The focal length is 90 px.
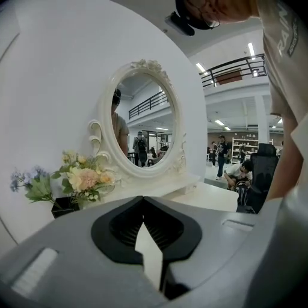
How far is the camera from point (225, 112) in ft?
11.117

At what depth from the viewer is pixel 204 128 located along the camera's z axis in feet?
3.314

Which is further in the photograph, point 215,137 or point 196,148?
point 215,137

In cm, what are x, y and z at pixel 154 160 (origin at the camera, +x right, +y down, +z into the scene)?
(0.2, 4.0, 57.9)

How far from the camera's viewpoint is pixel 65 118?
10.04 inches

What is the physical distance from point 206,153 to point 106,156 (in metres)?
1.131

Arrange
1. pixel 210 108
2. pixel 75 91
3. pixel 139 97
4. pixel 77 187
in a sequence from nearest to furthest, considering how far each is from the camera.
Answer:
pixel 77 187 → pixel 75 91 → pixel 139 97 → pixel 210 108

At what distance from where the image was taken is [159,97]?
576 mm

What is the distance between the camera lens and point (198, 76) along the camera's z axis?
0.963m

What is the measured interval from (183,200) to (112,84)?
2.410 ft

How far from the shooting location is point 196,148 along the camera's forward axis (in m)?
0.872

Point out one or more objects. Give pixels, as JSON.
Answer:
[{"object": "oval mirror", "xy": [143, 123]}]

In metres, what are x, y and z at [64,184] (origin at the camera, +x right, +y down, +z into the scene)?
(-0.291, 0.104, 0.210)

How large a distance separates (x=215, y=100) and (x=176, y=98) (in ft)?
9.891

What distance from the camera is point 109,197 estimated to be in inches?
14.21

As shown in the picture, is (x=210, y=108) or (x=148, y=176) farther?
(x=210, y=108)

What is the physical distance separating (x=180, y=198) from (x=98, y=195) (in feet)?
1.564

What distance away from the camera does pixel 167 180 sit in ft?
1.957
